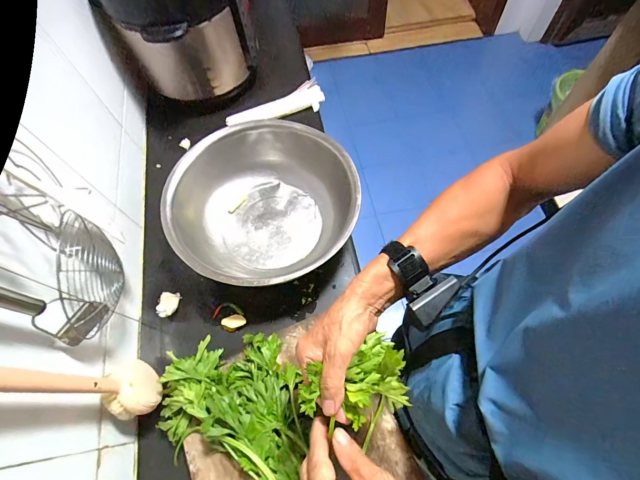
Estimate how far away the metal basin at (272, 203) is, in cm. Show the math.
Edges: (159, 203), (360, 203)
True size: about 37.8 cm
Size in the image = 360 - 159 = 201 px
Focal length: about 320 px
Distance from the camera = focal length * true size / size in the image = 320 * 37.8 / 201 = 60.2 cm
